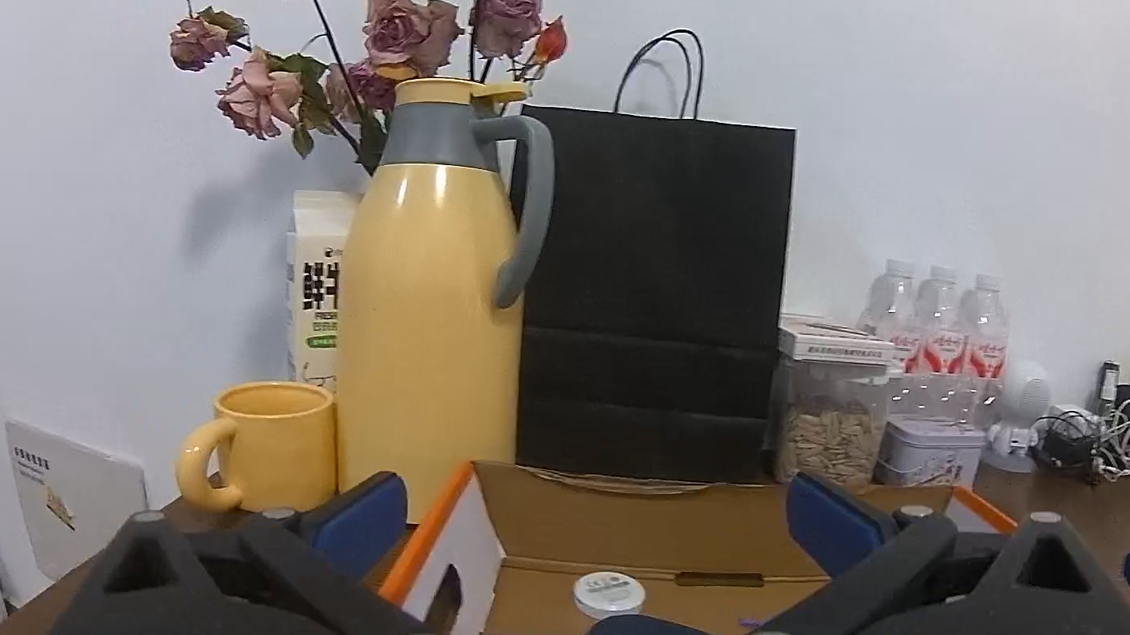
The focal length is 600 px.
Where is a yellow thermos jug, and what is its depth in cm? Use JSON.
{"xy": [435, 266], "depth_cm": 37.2}
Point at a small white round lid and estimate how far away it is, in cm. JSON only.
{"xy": [603, 593], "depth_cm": 31.6}
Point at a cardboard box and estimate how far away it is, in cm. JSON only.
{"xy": [502, 547], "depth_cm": 35.0}
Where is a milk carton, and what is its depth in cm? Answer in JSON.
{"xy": [320, 215], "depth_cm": 45.9}
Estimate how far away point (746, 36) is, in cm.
58.6
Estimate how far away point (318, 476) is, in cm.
38.8
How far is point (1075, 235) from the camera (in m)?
0.602
